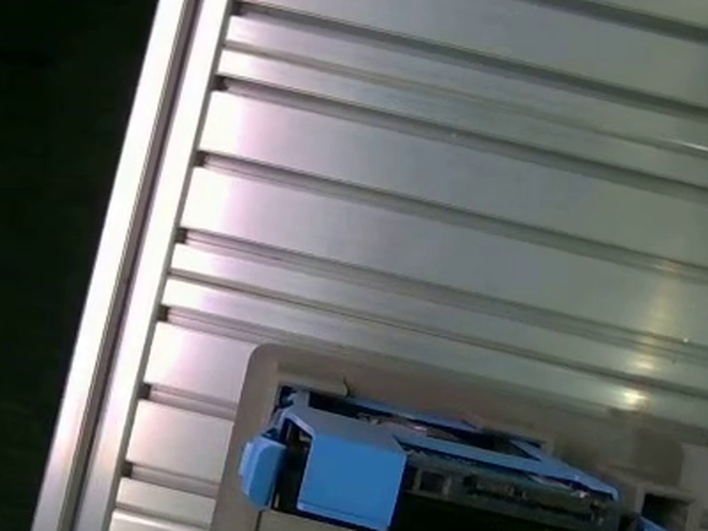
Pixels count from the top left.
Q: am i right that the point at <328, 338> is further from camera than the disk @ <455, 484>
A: Yes.
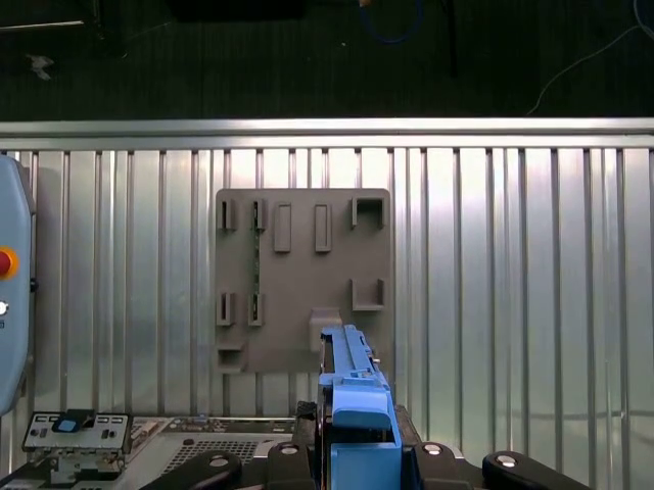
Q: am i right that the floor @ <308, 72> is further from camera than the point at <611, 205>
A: Yes.
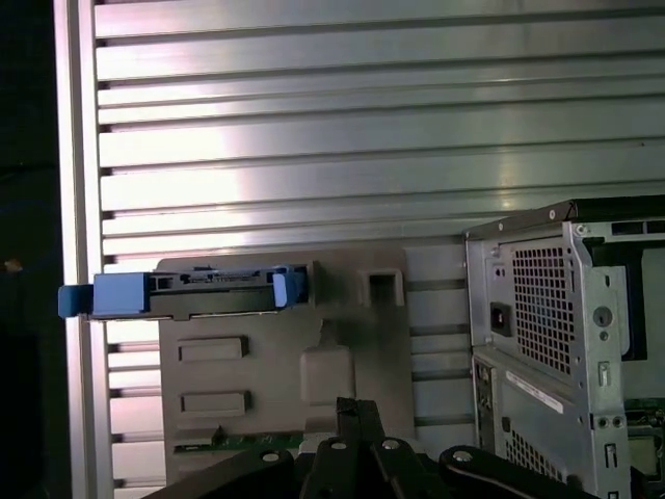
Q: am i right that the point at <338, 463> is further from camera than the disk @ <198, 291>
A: No.
